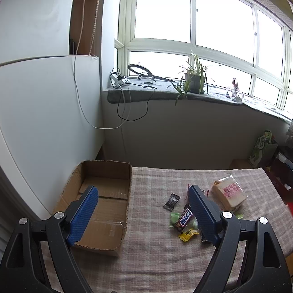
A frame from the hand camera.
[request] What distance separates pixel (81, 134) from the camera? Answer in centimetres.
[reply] 53.2cm.
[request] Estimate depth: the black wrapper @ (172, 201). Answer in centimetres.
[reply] 36.0cm.
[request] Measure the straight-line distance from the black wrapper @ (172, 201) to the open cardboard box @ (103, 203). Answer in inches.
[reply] 7.5in.
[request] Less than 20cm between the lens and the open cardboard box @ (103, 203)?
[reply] No.
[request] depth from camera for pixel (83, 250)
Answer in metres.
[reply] 0.225m.
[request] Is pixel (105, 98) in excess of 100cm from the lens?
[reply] No.
